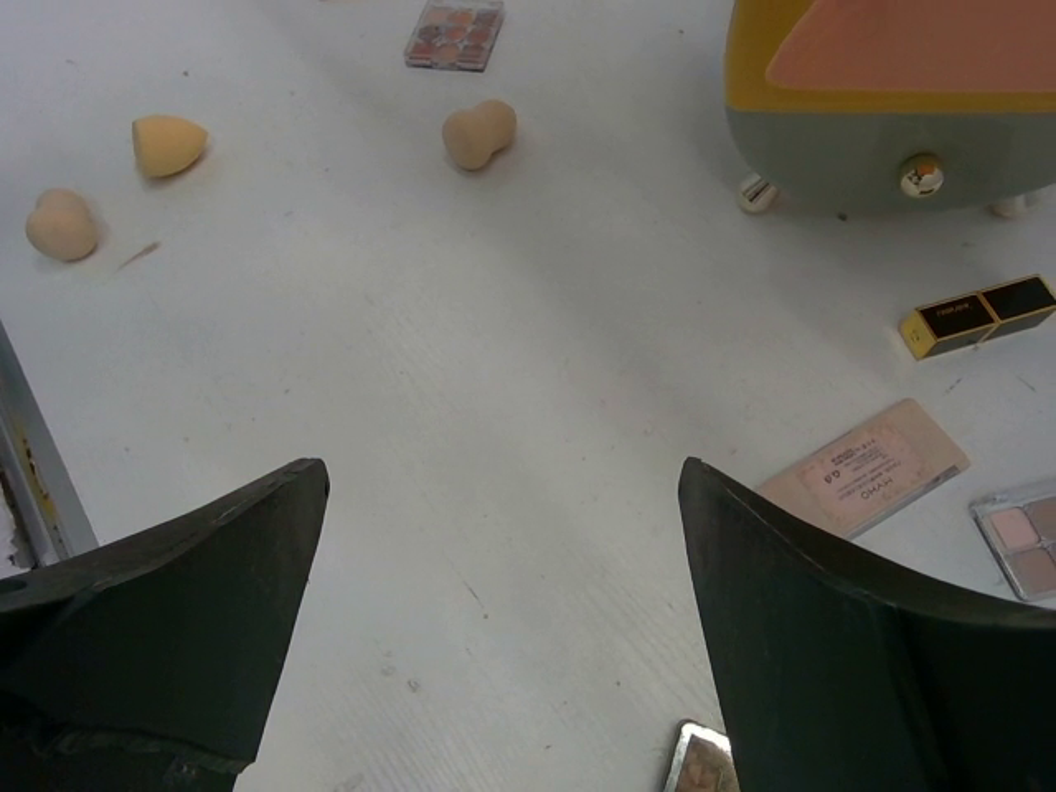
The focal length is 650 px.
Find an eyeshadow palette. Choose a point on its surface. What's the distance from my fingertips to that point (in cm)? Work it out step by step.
Where the fingertips would meet: pixel (501, 478), depth: about 14.9 cm
Eyeshadow palette: pixel (456, 33), depth: about 51.8 cm
Ahead = object depth - fingertip depth = 51.8 - 14.9 = 36.9 cm
Right of the fingertips: about -5.2 cm
Down from the fingertips: about -31.7 cm
Straight-line distance = sqrt(ahead^2 + right^2 + down^2) = sqrt(36.9^2 + (-5.2)^2 + (-31.7)^2) = 48.9 cm
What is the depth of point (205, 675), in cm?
9.6
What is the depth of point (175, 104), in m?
0.523
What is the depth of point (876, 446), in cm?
33.7
